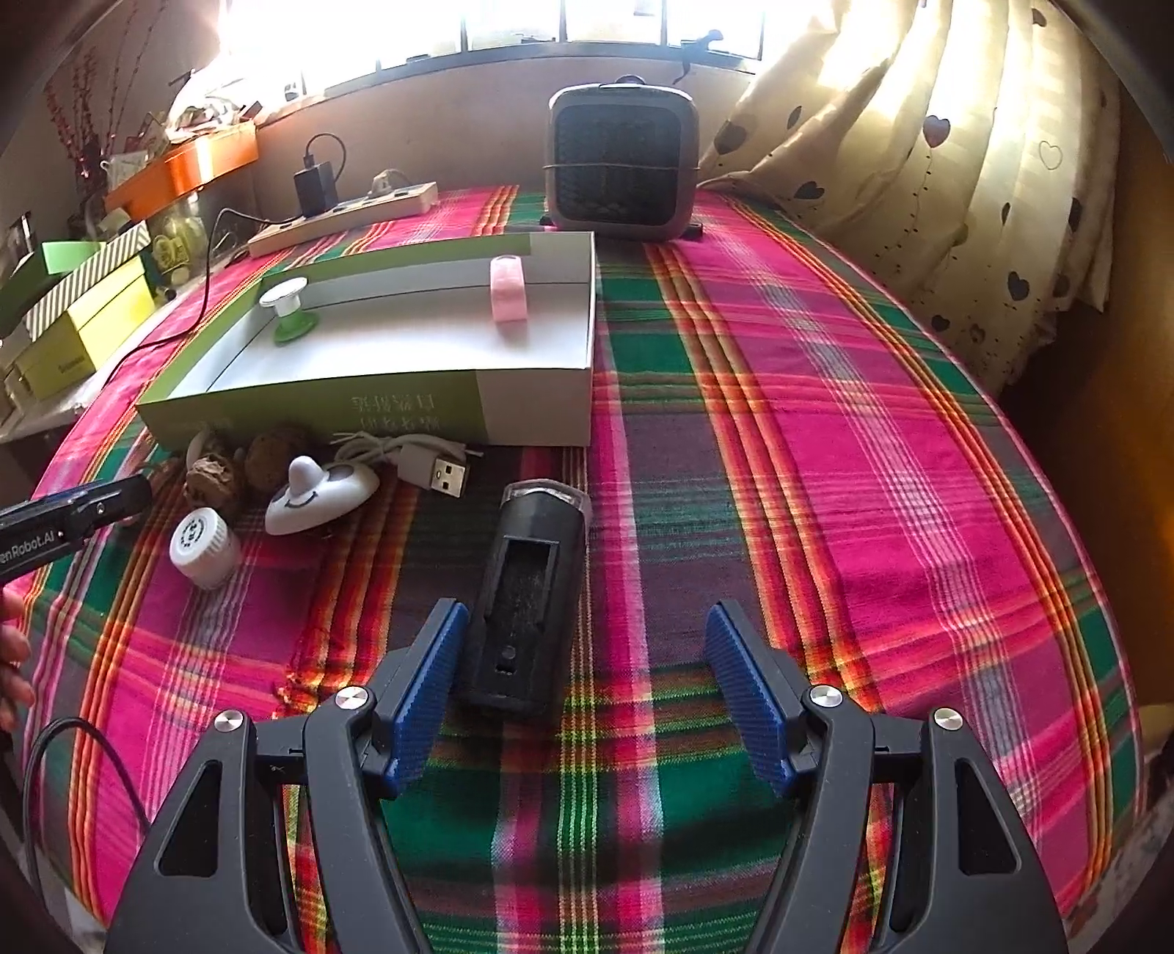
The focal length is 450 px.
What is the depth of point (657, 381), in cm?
19.6
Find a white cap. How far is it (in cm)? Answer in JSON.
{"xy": [205, 551], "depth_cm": 11.6}
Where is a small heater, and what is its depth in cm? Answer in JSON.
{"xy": [621, 144], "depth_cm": 25.8}
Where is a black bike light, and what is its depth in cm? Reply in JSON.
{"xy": [515, 660], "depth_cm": 10.3}
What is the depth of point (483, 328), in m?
0.23
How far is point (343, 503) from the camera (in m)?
0.13
